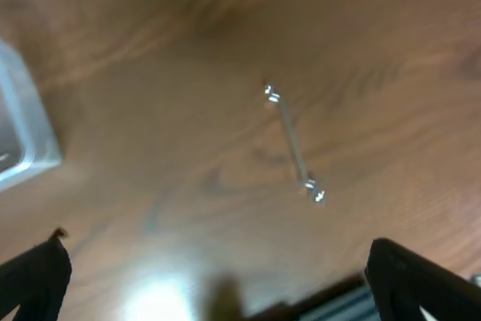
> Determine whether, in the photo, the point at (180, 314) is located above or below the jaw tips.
Below.
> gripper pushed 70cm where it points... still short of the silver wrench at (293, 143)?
No.
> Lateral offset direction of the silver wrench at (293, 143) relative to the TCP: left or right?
Right.
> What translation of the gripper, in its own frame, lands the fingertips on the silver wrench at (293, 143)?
Right: 9.9cm; down: 9.1cm; forward: 30.2cm.
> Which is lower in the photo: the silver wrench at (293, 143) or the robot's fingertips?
The robot's fingertips.
